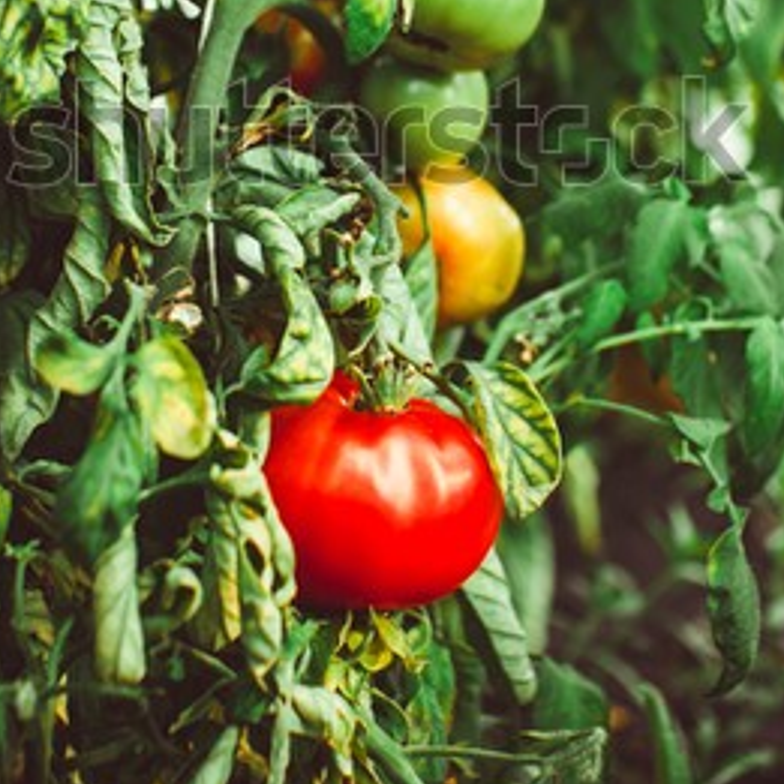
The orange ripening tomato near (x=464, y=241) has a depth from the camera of 0.87 m.
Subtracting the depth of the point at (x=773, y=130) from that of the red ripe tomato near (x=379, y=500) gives -0.41 m.
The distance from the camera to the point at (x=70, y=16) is 0.70 m.
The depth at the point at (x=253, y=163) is 0.76 m.
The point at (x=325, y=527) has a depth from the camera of 0.72 m.
